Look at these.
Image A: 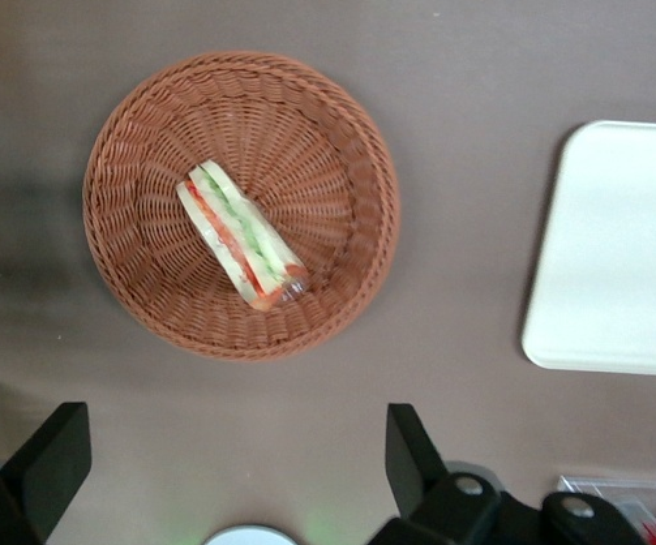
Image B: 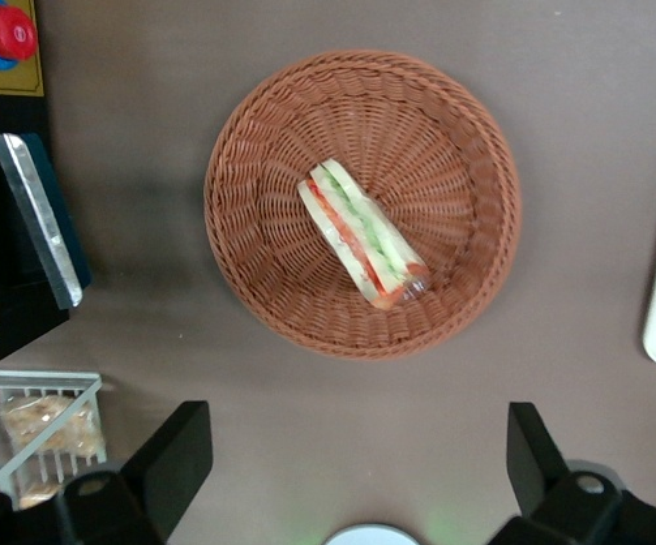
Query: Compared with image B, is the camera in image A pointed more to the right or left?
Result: right
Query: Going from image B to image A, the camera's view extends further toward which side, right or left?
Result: right
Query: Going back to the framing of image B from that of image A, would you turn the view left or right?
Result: left
